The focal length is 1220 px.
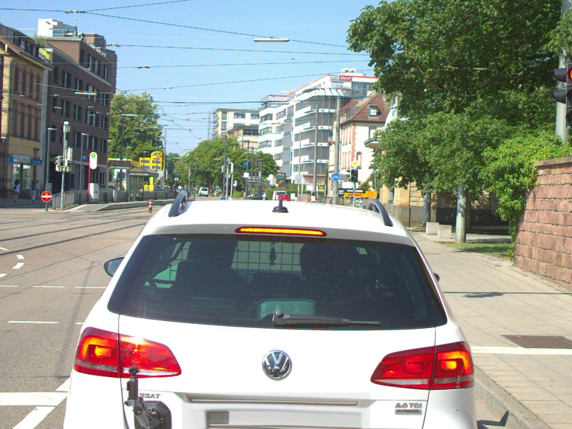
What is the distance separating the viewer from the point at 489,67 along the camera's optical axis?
3034cm

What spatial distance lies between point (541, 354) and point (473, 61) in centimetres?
1675

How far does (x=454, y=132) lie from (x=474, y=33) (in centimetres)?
1388

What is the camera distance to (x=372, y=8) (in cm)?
2880

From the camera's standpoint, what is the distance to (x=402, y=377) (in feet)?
15.1

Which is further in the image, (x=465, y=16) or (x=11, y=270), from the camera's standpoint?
(x=465, y=16)

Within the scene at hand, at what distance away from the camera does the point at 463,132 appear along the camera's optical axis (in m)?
40.4

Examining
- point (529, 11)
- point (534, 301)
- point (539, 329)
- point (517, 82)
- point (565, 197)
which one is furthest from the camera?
point (517, 82)

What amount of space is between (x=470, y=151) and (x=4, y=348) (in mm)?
29556

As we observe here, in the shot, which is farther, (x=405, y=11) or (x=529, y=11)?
(x=405, y=11)

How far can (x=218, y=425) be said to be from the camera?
15.1 ft

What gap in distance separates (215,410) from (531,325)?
10281mm

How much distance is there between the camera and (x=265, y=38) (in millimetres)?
58818

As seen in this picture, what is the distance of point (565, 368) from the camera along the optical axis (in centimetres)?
1045

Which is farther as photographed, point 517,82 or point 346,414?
point 517,82

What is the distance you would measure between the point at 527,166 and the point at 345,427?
18624mm

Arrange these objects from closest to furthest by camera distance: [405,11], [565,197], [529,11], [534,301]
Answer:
1. [534,301]
2. [565,197]
3. [529,11]
4. [405,11]

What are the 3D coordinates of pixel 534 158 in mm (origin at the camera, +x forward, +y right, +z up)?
(22275, 4544, 1017)

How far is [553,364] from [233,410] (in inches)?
256

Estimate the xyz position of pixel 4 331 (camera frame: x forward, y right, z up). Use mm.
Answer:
(12366, -2835, -1172)

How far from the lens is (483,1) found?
2703cm

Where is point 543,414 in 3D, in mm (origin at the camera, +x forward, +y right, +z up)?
(8014, 1687, -1305)

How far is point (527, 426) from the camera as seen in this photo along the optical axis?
7.71m
